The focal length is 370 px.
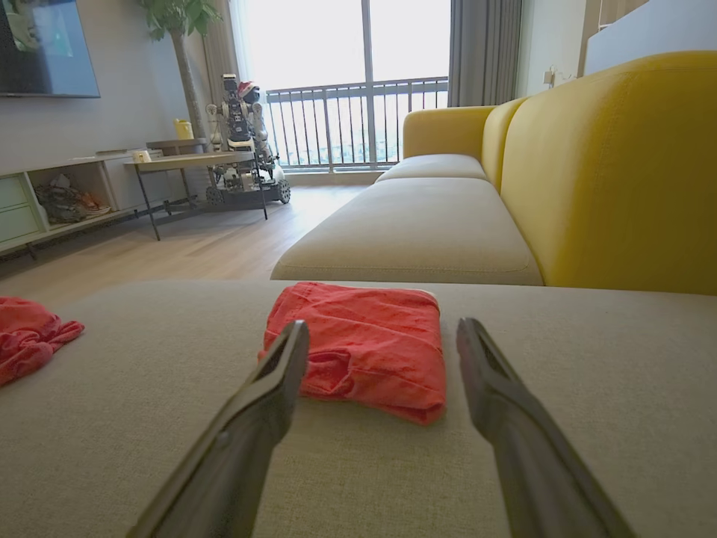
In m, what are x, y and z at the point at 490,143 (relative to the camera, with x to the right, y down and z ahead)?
(0.731, -0.691, 2.063)

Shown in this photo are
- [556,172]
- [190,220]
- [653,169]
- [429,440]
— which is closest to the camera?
[429,440]

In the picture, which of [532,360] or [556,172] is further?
[556,172]

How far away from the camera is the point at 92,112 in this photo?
2.768 metres

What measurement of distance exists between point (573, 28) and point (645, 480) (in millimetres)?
2140

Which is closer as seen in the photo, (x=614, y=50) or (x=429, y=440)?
(x=429, y=440)

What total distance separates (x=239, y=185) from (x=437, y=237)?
275.0cm

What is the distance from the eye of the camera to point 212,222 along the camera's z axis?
2.804 m

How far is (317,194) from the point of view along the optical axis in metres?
3.637

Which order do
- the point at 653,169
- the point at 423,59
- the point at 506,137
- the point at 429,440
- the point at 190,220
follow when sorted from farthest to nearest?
the point at 423,59 → the point at 190,220 → the point at 506,137 → the point at 653,169 → the point at 429,440

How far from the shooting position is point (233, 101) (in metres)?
3.021

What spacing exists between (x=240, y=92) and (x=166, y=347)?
124.14 inches

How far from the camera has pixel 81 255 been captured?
7.280 feet

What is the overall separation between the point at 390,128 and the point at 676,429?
4.149 metres

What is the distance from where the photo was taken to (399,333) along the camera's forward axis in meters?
0.305

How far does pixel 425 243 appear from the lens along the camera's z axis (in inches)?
30.79

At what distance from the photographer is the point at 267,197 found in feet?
10.739

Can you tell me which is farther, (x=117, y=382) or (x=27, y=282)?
(x=27, y=282)

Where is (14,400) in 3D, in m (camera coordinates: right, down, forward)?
(-0.333, 0.126, 0.351)

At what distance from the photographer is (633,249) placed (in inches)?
22.62

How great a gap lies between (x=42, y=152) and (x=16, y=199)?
24.73 inches

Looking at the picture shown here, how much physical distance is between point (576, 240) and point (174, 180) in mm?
3124

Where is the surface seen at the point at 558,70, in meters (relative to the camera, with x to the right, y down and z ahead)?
(1.070, -1.063, 1.983)
